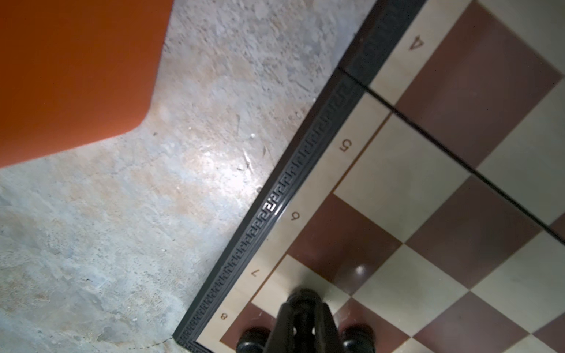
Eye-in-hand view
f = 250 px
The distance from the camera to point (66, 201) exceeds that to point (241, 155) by 1.1 inches.
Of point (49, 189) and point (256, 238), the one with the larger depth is point (49, 189).
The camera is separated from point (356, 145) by 3.1 inches.
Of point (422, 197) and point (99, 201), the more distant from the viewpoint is point (99, 201).
